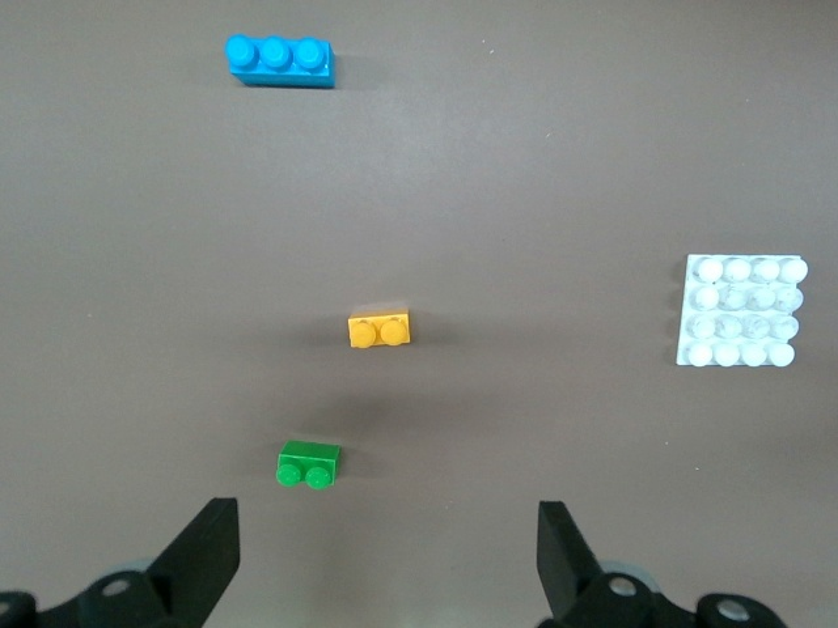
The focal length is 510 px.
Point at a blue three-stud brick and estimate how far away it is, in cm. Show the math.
Location: (278, 62)
Opposite edges: (227, 58), (333, 63)
Apparent size = √((333 − 227)² + (63 − 58)²) = 106 px
True size ≈ 9.6 cm
Depth = focal length × true size / apparent size = 510 × 9.6 / 106 = 46.2 cm
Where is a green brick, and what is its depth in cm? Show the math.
Location: (304, 461)
Opposite edges: (277, 462), (337, 468)
Apparent size = √((337 − 277)² + (468 − 462)²) = 60 px
True size ≈ 6.5 cm
Depth = focal length × true size / apparent size = 510 × 6.5 / 60 = 55.2 cm
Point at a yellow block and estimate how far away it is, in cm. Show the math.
Location: (371, 327)
Opposite edges: (348, 331), (408, 326)
Apparent size = √((408 − 348)² + (331 − 326)²) = 60 px
True size ≈ 6.2 cm
Depth = focal length × true size / apparent size = 510 × 6.2 / 60 = 52.7 cm
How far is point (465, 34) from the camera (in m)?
0.512
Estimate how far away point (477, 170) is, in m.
0.538
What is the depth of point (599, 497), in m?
0.616
